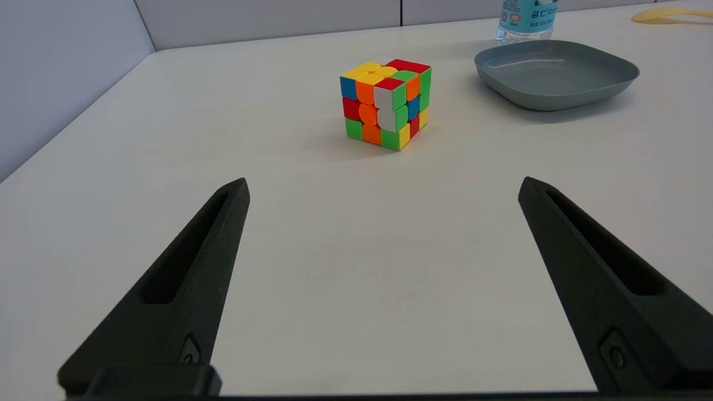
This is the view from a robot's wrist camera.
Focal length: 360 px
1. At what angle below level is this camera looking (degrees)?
Around 41°.
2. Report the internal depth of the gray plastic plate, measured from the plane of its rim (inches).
Around 0.9 inches.
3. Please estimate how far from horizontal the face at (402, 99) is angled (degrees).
Around 89°.
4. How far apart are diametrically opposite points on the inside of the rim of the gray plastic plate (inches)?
Around 5.4 inches.
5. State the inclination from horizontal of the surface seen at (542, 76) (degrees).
Around 2°.
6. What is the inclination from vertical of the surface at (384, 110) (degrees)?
Around 3°.
